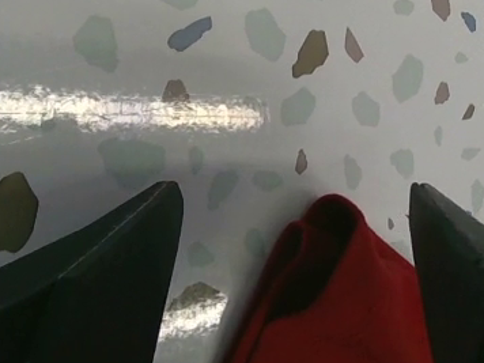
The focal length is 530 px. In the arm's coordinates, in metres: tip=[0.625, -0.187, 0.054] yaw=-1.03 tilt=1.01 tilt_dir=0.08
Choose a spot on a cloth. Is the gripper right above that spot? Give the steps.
Cloth: at (331, 351)
Going straight down, the gripper lands at: (237, 179)
Offset right in the image ≈ 0.029 m
Offset up in the image ≈ -0.060 m
Image right, in the arm's axes = (cos(yaw), sin(yaw)) = (cos(-1.03), sin(-1.03)) = (0.515, -0.857)
Image up, in the arm's axes = (-sin(yaw), cos(yaw)) = (0.857, 0.515)
Move = offset right × image right + offset up × image up = 0.029 × (0.515, -0.857) + (-0.060) × (0.857, 0.515) = (-0.036, -0.056) m
Target = tip + move = (0.625, -0.187) + (-0.036, -0.056) = (0.589, -0.243) m
Distance to move = √((-0.036)² + (-0.056)²) = 0.067 m
Lined up (within 0.02 m)? 0.067 ≥ 0.02, so no
